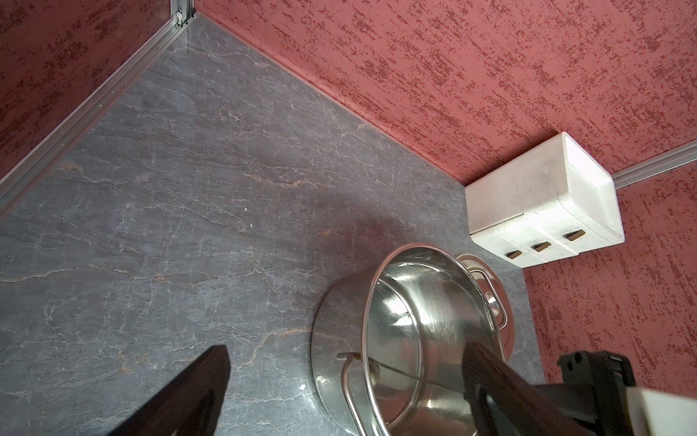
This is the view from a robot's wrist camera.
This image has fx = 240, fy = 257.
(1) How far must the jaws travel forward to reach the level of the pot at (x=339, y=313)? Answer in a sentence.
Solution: The gripper's remaining advance to be level with the pot at (x=339, y=313) is 187 mm.
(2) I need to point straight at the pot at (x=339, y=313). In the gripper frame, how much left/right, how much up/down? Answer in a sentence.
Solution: The in-plane displacement from the gripper axis to the pot at (x=339, y=313) amounts to 8 mm to the left and 181 mm down.
